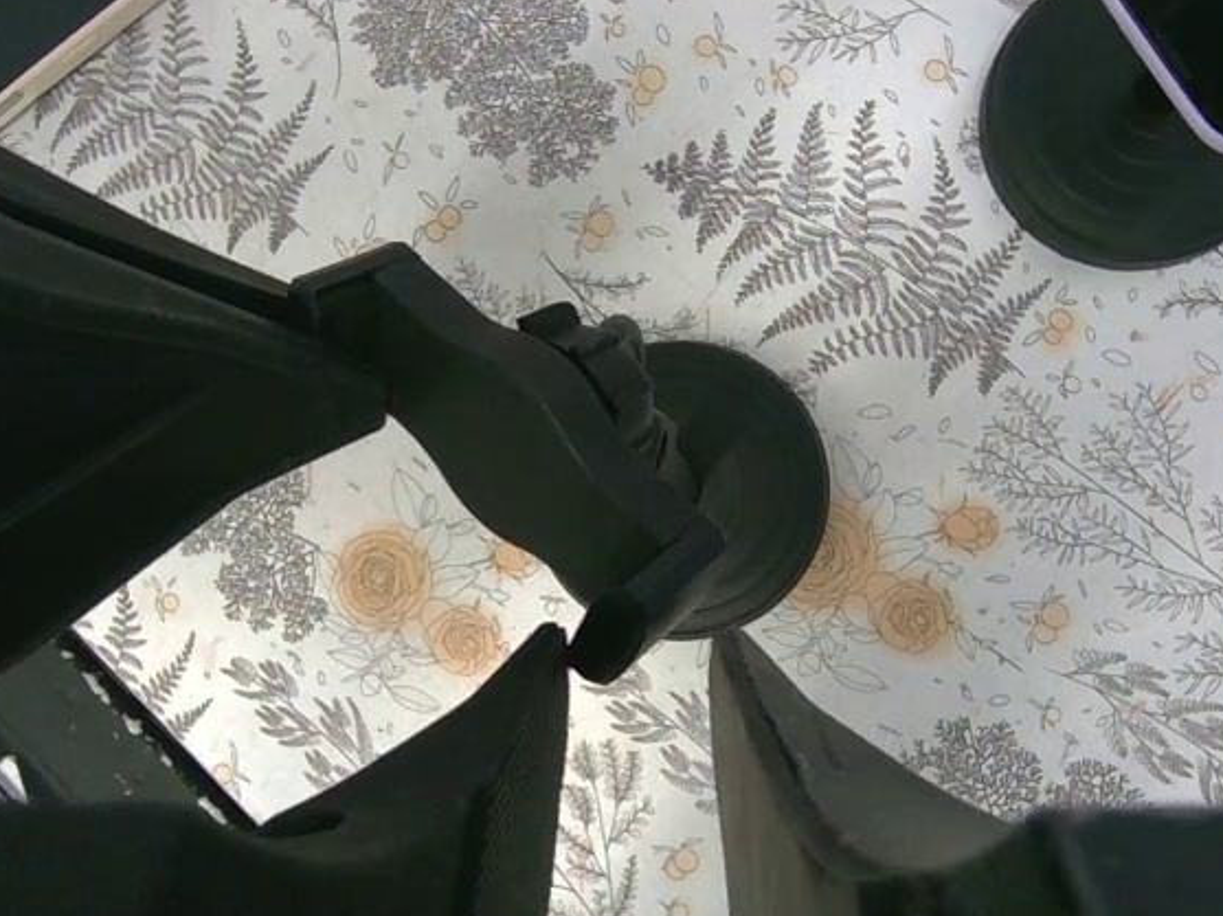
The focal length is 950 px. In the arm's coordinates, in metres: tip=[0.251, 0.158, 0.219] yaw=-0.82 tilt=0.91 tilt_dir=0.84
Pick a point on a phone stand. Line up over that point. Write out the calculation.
Phone stand: at (1114, 183)
Spot straight below the gripper: (642, 645)
Offset right in the picture ≈ 0.145 m
Offset up in the picture ≈ 0.147 m
Picture right, in the arm's axes = (cos(yaw), sin(yaw)) = (cos(-0.82), sin(-0.82)) = (0.682, -0.731)
Picture up, in the arm's axes = (-sin(yaw), cos(yaw)) = (0.731, 0.682)
Move = offset right × picture right + offset up × picture up = 0.145 × (0.682, -0.731) + 0.147 × (0.731, 0.682) = (0.206, -0.006) m
Goal = tip + move = (0.251, 0.158) + (0.206, -0.006) = (0.457, 0.152) m
Length of the move = √(0.206² + (-0.006)²) = 0.206 m
Lined up already (within 0.02 m)? 0.206 ≥ 0.02, so no
